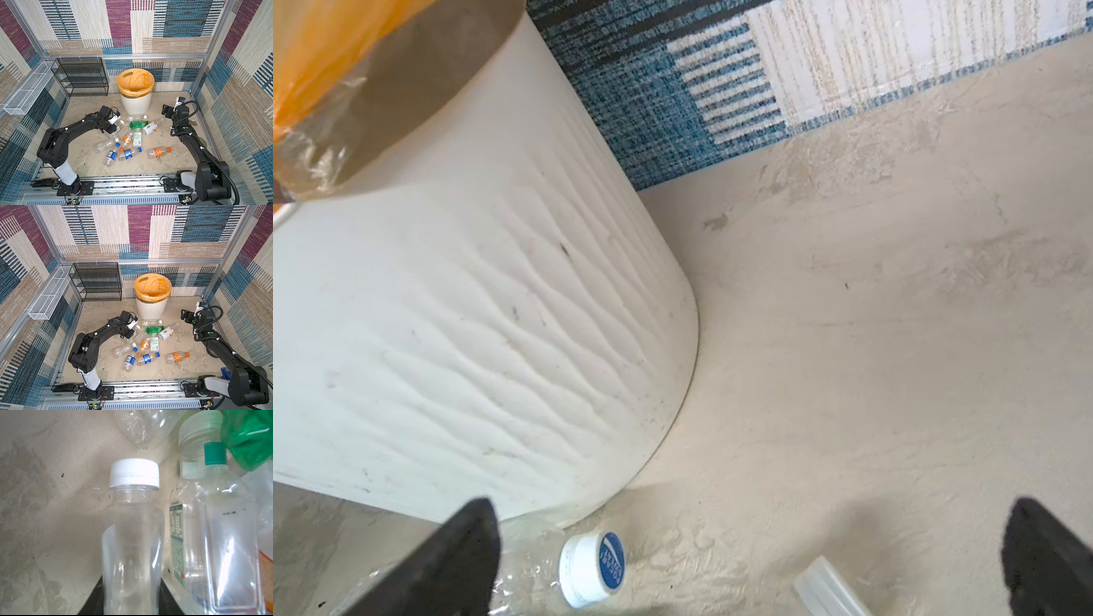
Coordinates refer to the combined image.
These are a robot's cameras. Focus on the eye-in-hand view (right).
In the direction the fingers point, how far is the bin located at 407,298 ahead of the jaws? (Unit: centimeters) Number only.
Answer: 10.9
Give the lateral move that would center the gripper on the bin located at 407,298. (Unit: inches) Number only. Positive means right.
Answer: -4.9
